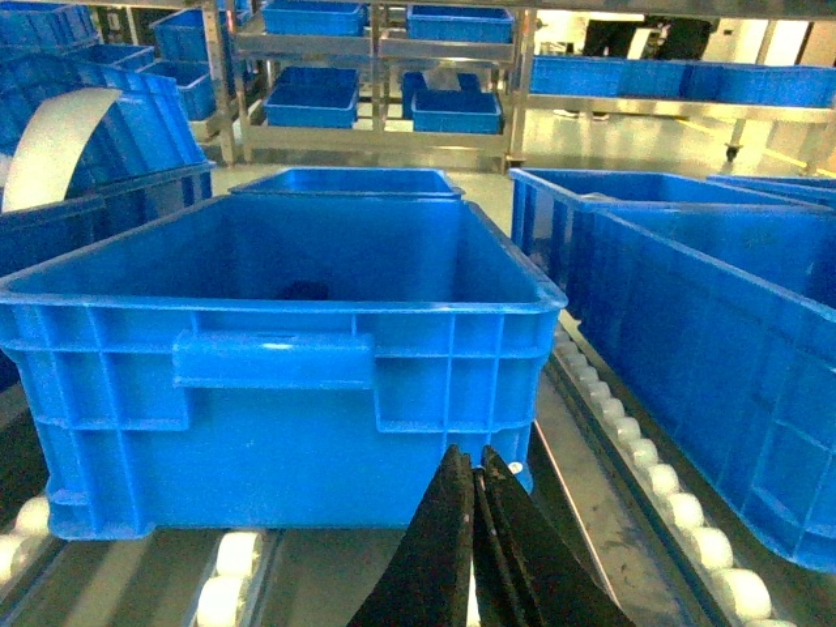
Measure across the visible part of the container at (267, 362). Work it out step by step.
Actual size ≈ 30.0 cm
Opposite edges: (22, 373), (549, 351)
Size in the image = √((549 - 22)² + (373 - 351)²) = 527 px
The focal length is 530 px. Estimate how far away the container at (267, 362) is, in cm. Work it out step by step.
Depth = focal length × actual size / size in the image = 530 × 30.0 / 527 = 30.2 cm
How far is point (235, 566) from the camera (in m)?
0.331
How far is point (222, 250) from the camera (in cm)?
64.5
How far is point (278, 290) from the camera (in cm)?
71.2
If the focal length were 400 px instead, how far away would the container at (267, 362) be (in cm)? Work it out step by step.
Depth = focal length × actual size / size in the image = 400 × 30.0 / 527 = 22.8 cm
